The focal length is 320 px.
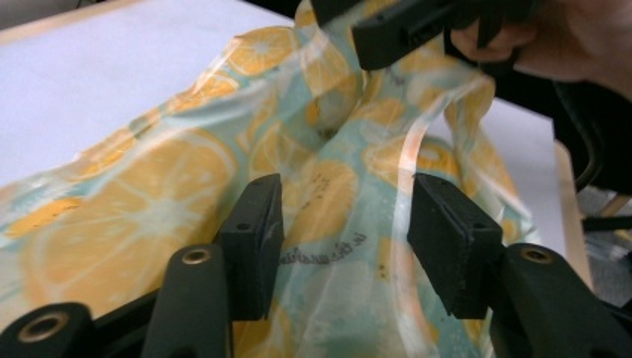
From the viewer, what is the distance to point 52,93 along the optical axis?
257mm

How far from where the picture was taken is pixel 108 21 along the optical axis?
34.3 centimetres

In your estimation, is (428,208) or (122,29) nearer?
(428,208)

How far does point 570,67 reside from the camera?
0.219 meters

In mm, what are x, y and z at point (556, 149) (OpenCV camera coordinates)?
(267, -31, 352)

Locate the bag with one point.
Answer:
(149,202)

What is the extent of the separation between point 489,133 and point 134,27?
0.397 m

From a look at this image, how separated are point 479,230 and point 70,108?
11.70 inches

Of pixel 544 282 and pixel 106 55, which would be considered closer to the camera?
pixel 544 282

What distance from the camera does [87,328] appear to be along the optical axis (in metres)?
0.056

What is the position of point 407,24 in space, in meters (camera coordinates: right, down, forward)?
(0.035, -0.057, 0.120)

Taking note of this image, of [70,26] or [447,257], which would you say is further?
[70,26]

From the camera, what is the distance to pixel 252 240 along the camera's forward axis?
6.8 cm

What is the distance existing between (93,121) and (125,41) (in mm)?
127

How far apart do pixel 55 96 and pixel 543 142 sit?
0.466 m

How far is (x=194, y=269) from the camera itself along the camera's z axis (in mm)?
62

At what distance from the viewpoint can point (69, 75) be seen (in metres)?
0.275

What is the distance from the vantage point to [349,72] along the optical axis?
206mm
